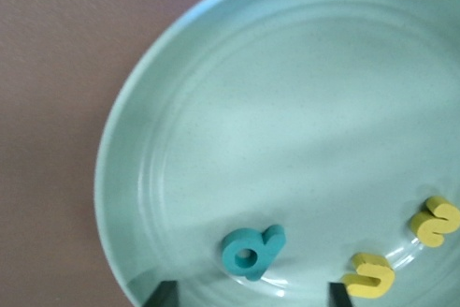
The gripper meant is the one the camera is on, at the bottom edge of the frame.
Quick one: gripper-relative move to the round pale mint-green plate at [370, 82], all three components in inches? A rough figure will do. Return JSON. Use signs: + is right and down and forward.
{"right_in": 2, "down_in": -4, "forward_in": 0}
